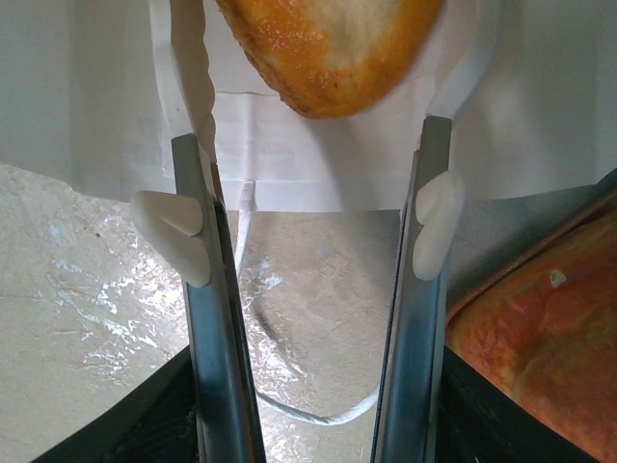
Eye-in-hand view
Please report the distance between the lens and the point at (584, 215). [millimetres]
170mm
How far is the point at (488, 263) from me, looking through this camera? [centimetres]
18.2cm
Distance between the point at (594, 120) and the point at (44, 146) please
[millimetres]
265mm
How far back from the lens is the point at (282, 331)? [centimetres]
18.7cm
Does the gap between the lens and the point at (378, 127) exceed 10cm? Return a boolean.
True
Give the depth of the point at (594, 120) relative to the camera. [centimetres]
17.7cm
